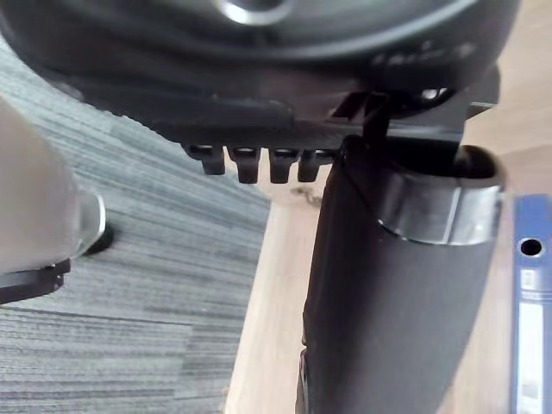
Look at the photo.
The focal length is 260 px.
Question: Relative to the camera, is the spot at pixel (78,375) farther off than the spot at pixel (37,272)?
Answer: Yes

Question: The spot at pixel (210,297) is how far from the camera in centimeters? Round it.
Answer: 57

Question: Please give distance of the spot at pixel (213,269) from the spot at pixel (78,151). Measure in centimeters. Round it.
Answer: 33

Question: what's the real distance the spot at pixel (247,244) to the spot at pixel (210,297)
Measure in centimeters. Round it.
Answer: 15

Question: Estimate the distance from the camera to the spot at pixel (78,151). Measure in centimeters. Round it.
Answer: 46

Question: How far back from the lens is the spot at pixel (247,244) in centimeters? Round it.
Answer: 64

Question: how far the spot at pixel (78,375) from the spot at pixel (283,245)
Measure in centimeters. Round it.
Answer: 44

